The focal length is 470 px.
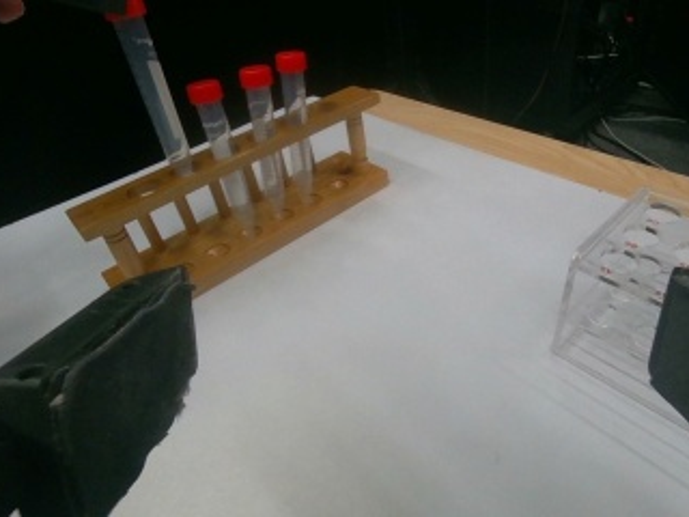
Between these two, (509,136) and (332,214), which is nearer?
(332,214)

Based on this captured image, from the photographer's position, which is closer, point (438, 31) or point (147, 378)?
point (147, 378)

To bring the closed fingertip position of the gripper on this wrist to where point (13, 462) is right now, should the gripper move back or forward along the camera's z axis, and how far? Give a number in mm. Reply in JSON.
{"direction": "back", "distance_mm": 51}

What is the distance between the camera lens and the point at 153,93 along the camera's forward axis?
0.291 m

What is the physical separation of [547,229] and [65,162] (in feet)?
3.062

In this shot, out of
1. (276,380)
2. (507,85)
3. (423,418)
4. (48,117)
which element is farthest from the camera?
(507,85)

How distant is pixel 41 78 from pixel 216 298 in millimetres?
766

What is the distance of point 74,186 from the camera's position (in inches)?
38.27

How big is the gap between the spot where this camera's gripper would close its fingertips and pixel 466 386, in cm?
16.6

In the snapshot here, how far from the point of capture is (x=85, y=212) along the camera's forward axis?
296 mm

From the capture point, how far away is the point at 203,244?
372mm

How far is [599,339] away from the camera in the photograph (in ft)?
0.858

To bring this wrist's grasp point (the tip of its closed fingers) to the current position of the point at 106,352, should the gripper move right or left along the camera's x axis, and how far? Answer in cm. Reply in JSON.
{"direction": "left", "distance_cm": 4.8}

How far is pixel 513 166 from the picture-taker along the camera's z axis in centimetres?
42.2

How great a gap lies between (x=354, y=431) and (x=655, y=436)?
0.486 ft

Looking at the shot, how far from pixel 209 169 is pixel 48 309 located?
17.2cm

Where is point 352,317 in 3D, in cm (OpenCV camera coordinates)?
(0.6, 3.9, 30.9)

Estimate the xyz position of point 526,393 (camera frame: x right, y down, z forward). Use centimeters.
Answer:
(9.8, 7.2, 24.5)

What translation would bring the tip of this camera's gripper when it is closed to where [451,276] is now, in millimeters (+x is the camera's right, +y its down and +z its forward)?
(59, 6, 213)

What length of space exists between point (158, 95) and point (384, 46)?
1386mm

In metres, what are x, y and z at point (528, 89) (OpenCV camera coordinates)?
(0.589, -0.540, 1.454)

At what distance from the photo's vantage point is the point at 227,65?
1239mm

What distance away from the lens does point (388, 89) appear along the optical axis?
5.240 feet

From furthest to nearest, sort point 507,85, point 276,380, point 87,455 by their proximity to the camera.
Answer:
point 507,85
point 276,380
point 87,455

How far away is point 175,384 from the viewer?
8.1 cm

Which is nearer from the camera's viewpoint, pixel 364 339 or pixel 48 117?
pixel 364 339

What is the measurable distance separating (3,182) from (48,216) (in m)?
0.532
